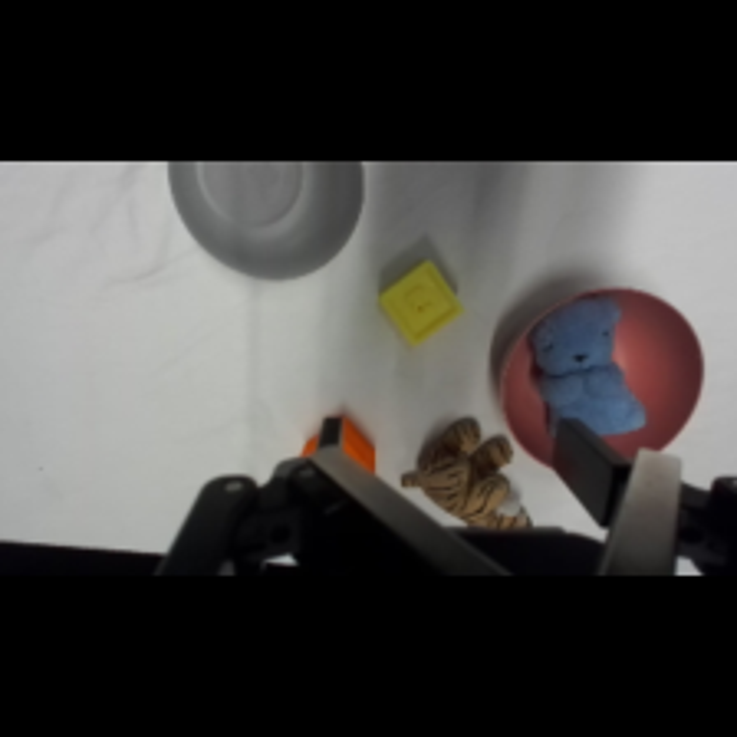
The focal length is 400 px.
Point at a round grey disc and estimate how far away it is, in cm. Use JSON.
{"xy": [261, 218], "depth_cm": 33.0}
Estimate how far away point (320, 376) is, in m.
0.421
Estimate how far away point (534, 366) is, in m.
0.412
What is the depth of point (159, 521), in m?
0.467
